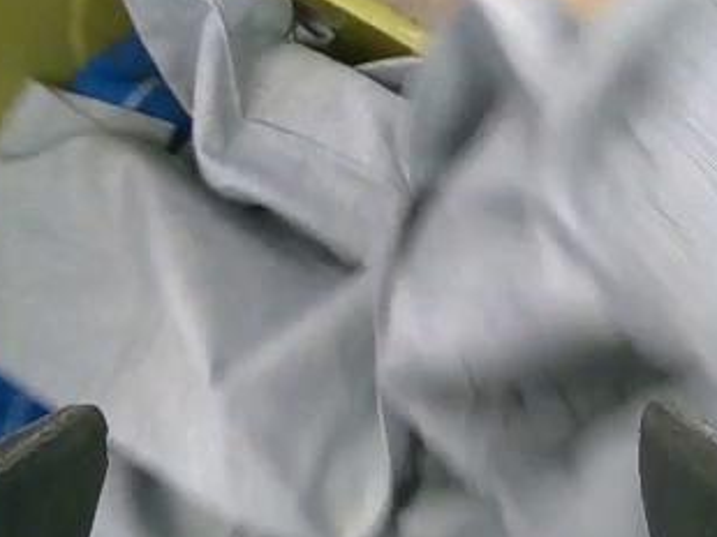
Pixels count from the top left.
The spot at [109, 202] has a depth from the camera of 370 mm.
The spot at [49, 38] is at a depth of 370 mm.
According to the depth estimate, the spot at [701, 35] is 185 mm from the camera.
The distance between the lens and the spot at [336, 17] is 302 mm.
